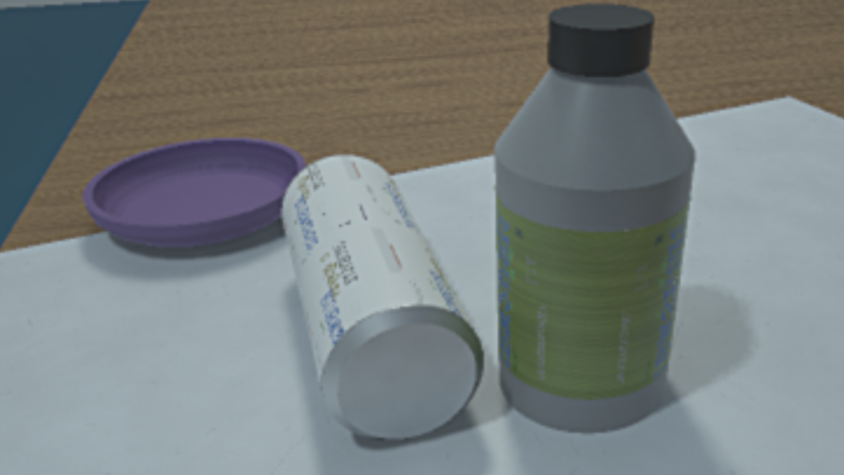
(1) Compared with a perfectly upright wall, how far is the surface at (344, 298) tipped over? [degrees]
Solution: About 57°.
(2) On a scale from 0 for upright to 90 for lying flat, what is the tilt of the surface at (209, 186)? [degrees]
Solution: About 89°.
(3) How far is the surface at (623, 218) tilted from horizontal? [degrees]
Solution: About 90°.
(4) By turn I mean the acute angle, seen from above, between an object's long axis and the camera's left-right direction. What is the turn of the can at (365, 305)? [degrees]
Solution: About 76°.
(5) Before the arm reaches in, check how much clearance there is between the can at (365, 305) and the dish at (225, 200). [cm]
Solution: About 3cm.
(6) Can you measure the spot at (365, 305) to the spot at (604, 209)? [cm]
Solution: About 8cm.
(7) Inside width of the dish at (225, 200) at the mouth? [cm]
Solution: About 10cm.
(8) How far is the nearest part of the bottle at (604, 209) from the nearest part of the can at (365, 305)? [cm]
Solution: About 1cm.
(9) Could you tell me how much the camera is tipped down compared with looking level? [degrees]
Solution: About 28°.
